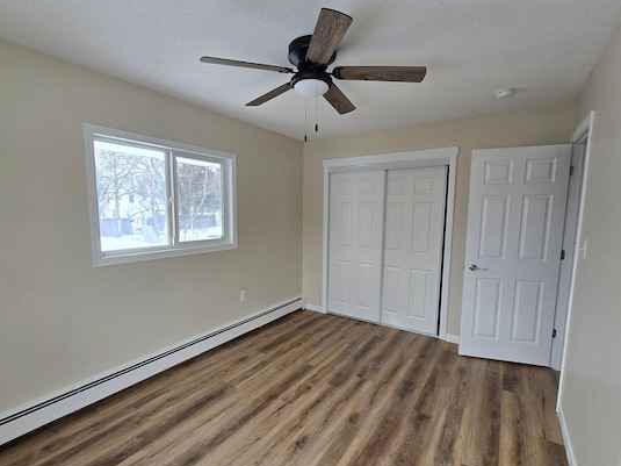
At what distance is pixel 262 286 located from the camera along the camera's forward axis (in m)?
3.69

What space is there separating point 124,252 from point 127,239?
11cm

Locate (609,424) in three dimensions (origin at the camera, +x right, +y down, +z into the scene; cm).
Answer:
(125, 81, 127)

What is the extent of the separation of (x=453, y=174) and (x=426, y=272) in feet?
3.66

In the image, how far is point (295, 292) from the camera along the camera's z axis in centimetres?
427

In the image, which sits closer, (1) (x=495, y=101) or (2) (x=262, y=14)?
(2) (x=262, y=14)

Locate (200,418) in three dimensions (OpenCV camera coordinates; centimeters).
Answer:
(-77, 130, 196)

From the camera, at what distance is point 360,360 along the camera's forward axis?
2846 millimetres

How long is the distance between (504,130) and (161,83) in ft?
10.3

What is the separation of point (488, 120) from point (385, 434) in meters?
2.99

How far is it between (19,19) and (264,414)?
107 inches

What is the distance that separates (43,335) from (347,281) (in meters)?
3.18

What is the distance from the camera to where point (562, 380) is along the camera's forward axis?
217cm

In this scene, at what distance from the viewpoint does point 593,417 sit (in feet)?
4.82

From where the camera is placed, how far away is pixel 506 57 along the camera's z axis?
6.71 ft

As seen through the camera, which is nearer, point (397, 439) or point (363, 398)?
point (397, 439)

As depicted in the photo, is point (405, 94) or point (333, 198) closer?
point (405, 94)

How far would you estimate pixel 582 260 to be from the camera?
2039 mm

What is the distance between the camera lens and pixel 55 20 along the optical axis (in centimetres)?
157

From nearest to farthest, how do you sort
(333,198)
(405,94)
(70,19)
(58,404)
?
(70,19)
(58,404)
(405,94)
(333,198)

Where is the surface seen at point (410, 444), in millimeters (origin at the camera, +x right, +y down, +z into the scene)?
(610, 1312, 1804)

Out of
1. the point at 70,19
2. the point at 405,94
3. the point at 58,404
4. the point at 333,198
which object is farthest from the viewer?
the point at 333,198

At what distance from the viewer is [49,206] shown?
6.15 ft
